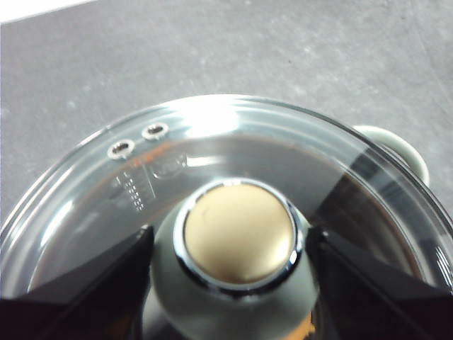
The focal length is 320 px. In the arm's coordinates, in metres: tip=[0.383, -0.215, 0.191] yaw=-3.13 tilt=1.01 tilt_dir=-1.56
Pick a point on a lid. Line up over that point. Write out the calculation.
Lid: at (131, 171)
Going straight down, the gripper lands at: (231, 235)
Error right in the picture ≈ -0.063 m
Error up in the picture ≈ 0.063 m
Picture right, in the arm's axes = (cos(yaw), sin(yaw)) = (cos(-3.13), sin(-3.13)) = (-1.000, -0.012)
Picture up, in the arm's axes = (-sin(yaw), cos(yaw)) = (0.012, -1.000)
Move = error right * picture right + error up * picture up = -0.063 * (-1.000, -0.012) + 0.063 * (0.012, -1.000) = (0.064, -0.062) m
New position = tip + move = (0.383, -0.215) + (0.064, -0.062) = (0.447, -0.277) m
Length of the move = sqrt(0.064^2 + (-0.062)^2) = 0.089 m
Lined up before the move (within 0.02 m)? 0.089 >= 0.02, so no
